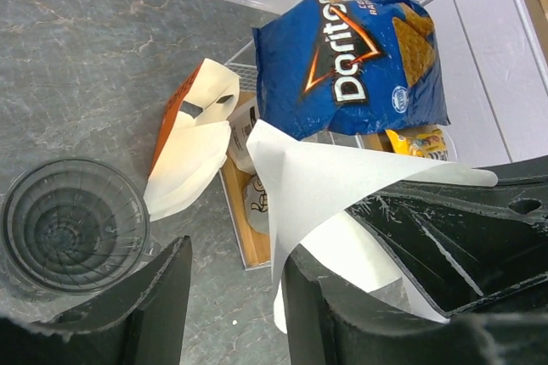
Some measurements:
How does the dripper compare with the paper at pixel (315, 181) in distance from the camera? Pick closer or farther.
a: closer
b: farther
b
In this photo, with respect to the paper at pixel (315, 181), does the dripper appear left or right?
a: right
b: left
b
